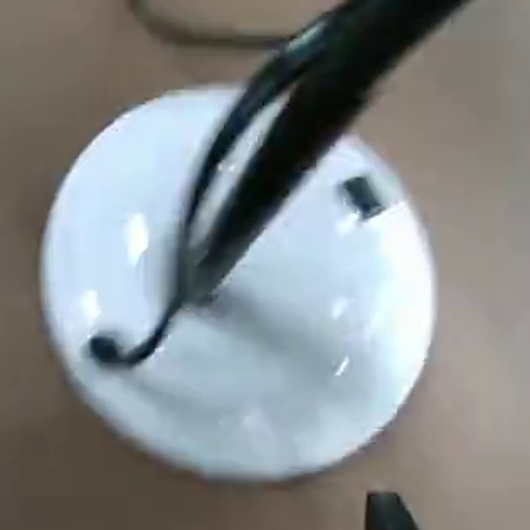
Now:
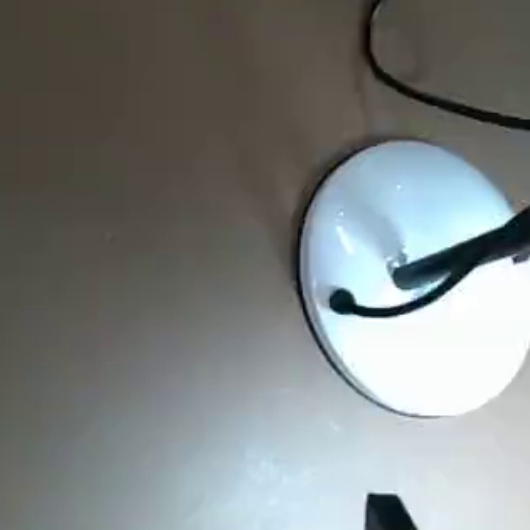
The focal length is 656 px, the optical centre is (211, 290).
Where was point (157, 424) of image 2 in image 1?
out of view
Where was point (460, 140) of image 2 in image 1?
hidden
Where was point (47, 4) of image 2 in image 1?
out of view
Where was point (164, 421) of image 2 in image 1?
out of view
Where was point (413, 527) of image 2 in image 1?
on the gripper
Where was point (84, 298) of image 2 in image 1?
out of view
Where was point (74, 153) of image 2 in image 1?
out of view
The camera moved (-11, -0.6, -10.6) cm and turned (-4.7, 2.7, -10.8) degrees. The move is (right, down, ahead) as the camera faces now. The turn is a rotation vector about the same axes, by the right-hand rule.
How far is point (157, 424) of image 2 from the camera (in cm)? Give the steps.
Match in image 1: out of view, so can't triangulate
Estimated depth ≈ 27.6 cm
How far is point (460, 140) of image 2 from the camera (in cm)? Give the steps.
Match in image 1: hidden, so can't triangulate
Estimated depth ≈ 37.6 cm
